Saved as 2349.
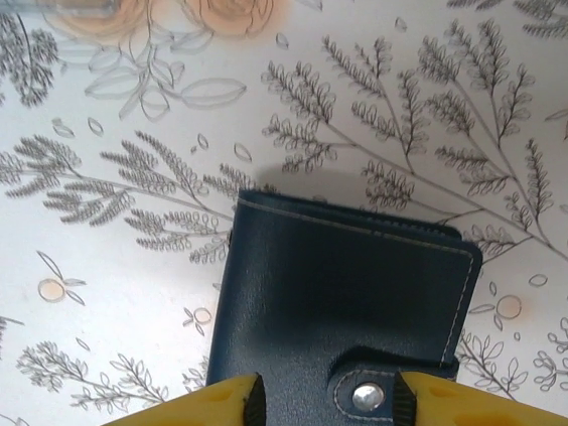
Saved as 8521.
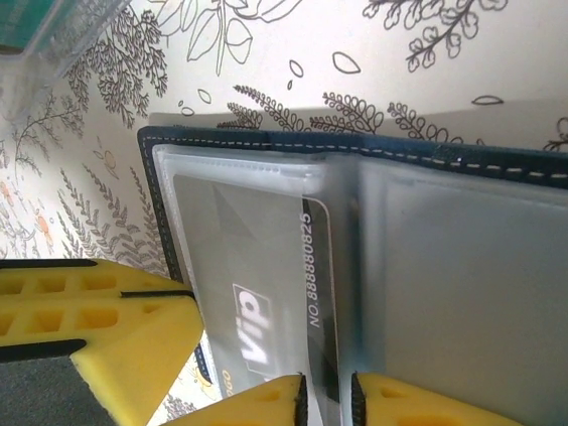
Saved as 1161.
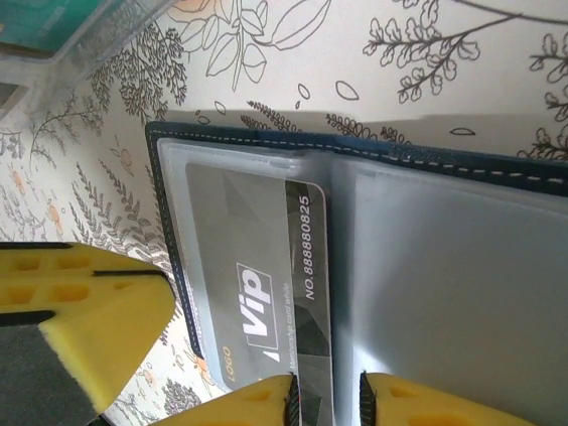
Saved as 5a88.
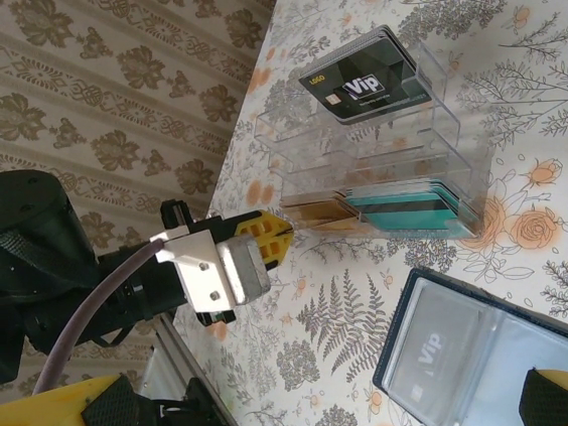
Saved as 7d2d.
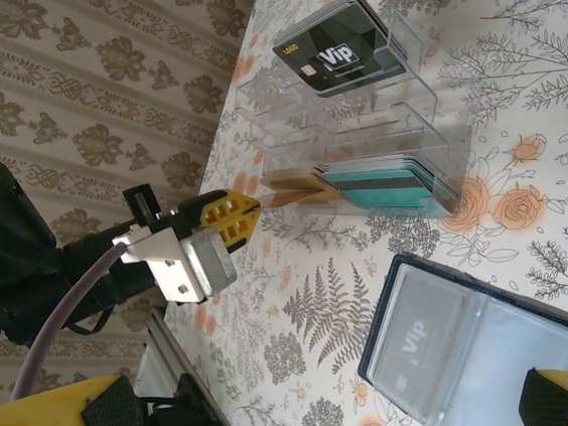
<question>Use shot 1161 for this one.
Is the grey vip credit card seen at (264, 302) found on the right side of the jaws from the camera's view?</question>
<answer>Nope</answer>
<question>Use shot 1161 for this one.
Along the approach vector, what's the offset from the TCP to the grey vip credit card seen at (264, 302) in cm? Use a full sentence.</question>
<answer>Only counting the approach direction, the grey vip credit card seen at (264, 302) is forward of the fingertip plane by 2.8 centimeters.</answer>
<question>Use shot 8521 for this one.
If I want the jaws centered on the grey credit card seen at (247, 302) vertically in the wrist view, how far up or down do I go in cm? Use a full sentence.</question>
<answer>For the arm to point straight at the grey credit card seen at (247, 302), its up/down shift in the gripper's own frame is 1.3 centimeters up.</answer>
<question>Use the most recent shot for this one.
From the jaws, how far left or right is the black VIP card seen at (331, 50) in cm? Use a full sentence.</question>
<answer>Laterally, the black VIP card seen at (331, 50) lies away from the gripper tips by 0.5 centimeters right.</answer>
